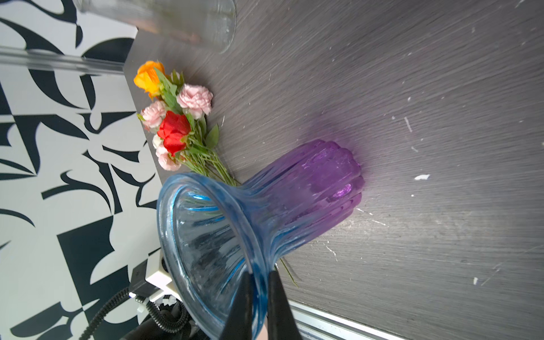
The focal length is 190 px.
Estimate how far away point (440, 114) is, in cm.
19.0
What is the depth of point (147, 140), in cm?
68.6
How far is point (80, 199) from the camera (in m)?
0.588
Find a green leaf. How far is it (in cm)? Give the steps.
Location: (212, 138)
Edge pixels: (208, 147), (218, 126)
Size in pixels = sqrt((218 - 208)^2 + (147 - 126)^2) = 23 px
True size: about 5.1 cm
Distance = focal length * true size / size in pixels = 190 * 5.1 / 23 = 42.1 cm
